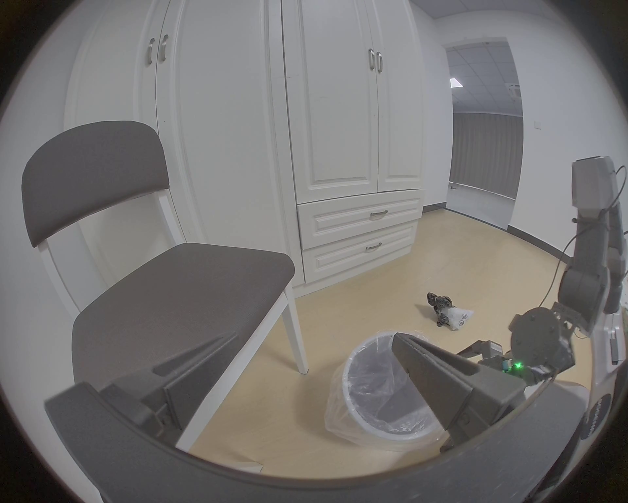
Distance of the point at column 160, row 311 from the lens in centimetres? A rough figure will do. Leave out the unit. -> 18
The point at column 218, row 139 closer than the point at column 372, row 259? Reply YES or NO. -> YES
From the camera, how far is the point at column 385, row 191 in centimetres? A rough figure will do. Leave out the unit. -> 75
How far does the point at column 285, row 134 lie from the point of view of this shot in centimetres? A rough figure will do. Leave out the unit. -> 48
Which object, the point at column 420, row 355 or the point at column 319, row 99, has more distance to the camera? -> point at column 319, row 99
Q: distance between the point at column 319, row 99 and the point at column 285, row 134 in centimetres? A rough figure will do. Leave out the unit. -> 18
